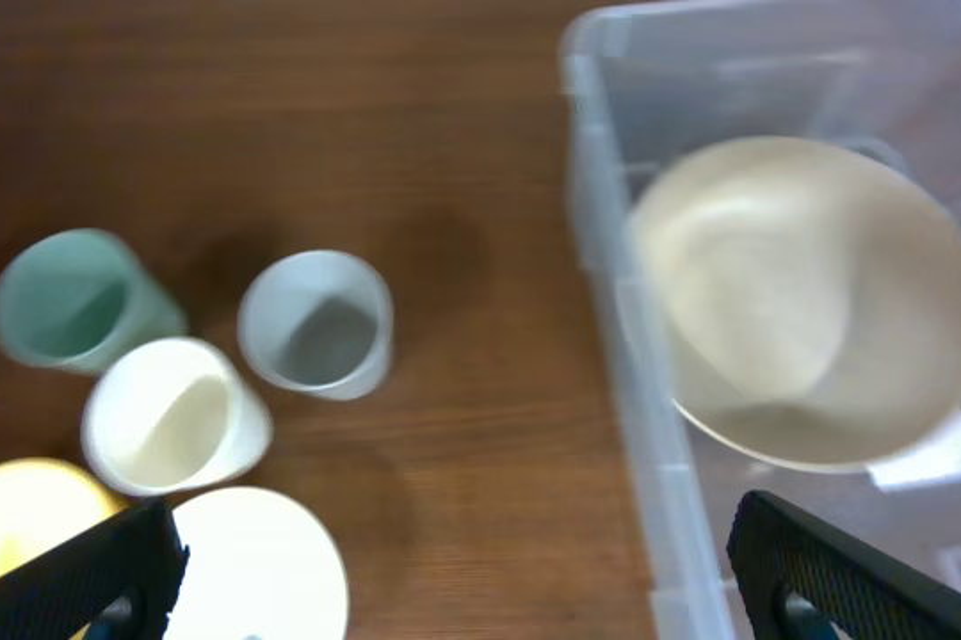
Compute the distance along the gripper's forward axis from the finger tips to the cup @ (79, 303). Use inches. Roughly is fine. 10
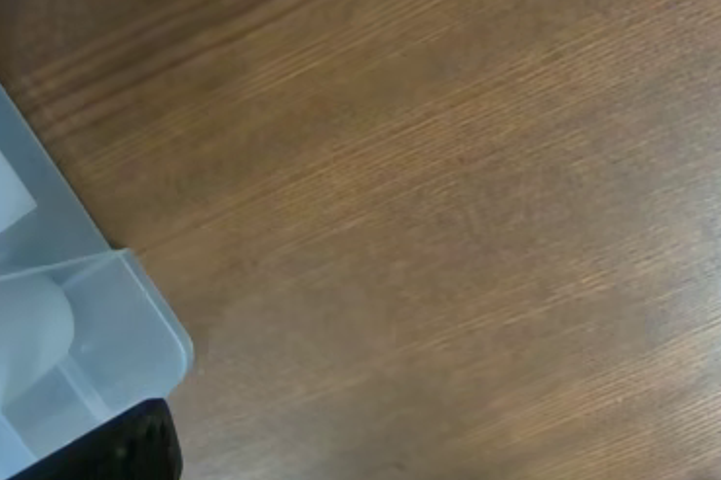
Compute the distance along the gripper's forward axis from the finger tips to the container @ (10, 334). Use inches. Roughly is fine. 6
